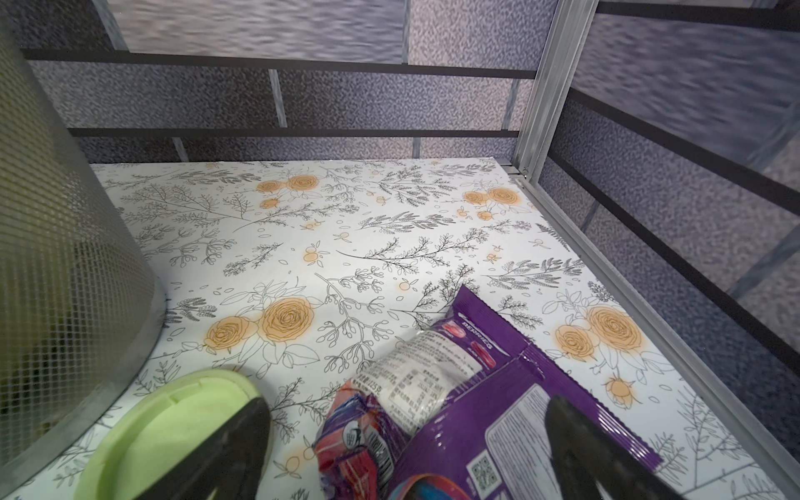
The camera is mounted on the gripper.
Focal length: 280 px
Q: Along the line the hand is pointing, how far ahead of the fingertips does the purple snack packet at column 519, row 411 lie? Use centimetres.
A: That'd be 3.1 centimetres.
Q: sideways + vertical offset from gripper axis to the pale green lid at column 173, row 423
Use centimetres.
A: The sideways and vertical offset from the gripper's axis to the pale green lid at column 173, row 423 is 12.7 centimetres to the left and 5.9 centimetres down.
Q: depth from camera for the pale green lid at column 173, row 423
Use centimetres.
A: Looks like 15.3 centimetres.
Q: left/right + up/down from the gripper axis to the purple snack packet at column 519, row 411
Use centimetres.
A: Shift 5.7 centimetres to the right and 4.2 centimetres down.
